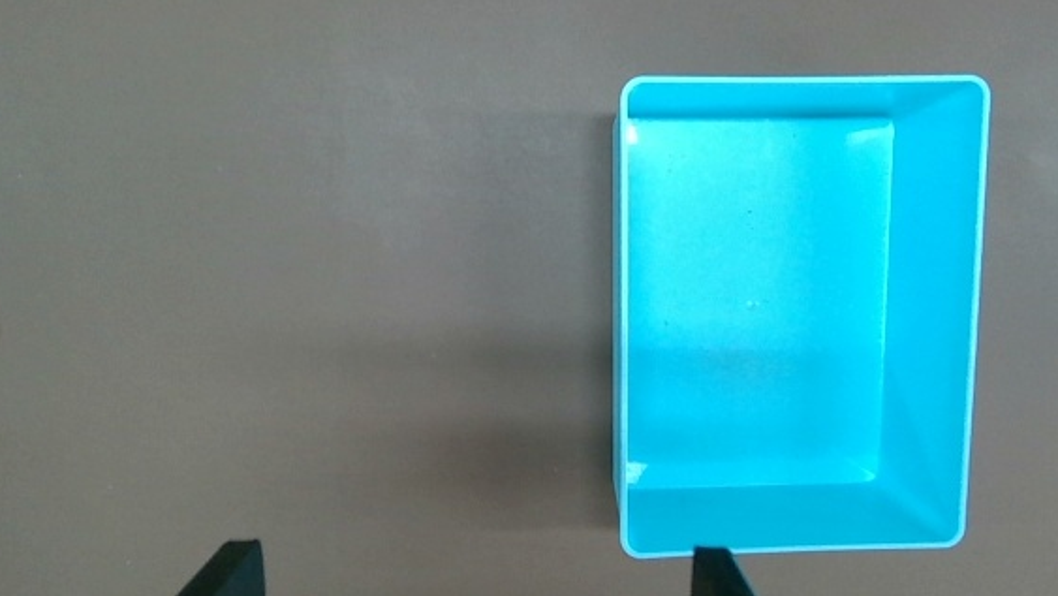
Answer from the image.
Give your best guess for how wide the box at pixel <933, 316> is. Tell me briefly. Close to 24.5 cm.
